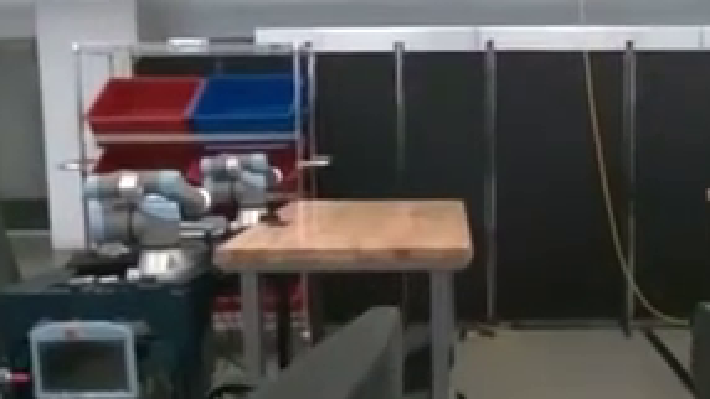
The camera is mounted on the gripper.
- is point x=155, y=343 closer than 6 meters to the camera
(Y/N)
- Y
- Find out if point x=691, y=147 is farther than 9 meters from the camera
(Y/N)
- N
- Where along the depth axis is point x=698, y=293, counting from the camera? Reply in plain English.
- Seen from the camera, point x=698, y=293 lies at a depth of 4.57 meters.
- Let me know whether point x=249, y=266 is farther from the camera than 4 meters. (Y/N)
- N
- How far does the camera sit from point x=269, y=53? Reply in plain English.
- The camera sees point x=269, y=53 at a depth of 4.74 meters.
